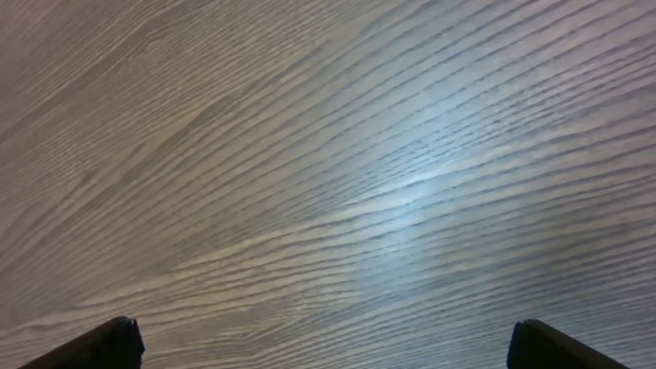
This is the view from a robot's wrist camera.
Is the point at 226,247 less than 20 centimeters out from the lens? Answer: no
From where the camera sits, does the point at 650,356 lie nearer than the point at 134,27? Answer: yes
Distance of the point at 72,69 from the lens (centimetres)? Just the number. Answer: 40.3
